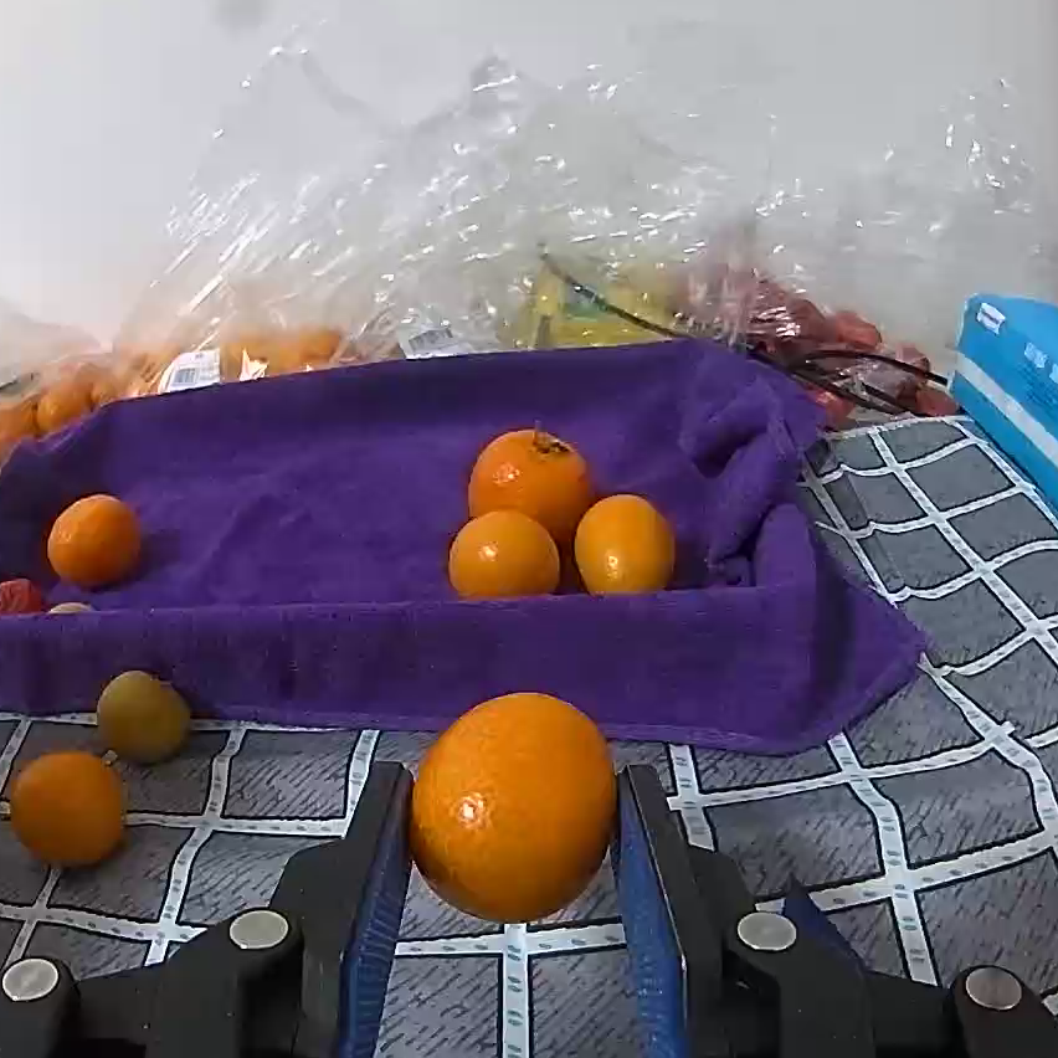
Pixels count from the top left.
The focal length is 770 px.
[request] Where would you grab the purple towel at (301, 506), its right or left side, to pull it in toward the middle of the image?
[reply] right
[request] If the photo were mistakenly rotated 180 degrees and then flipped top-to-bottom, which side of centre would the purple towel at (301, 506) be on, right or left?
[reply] right
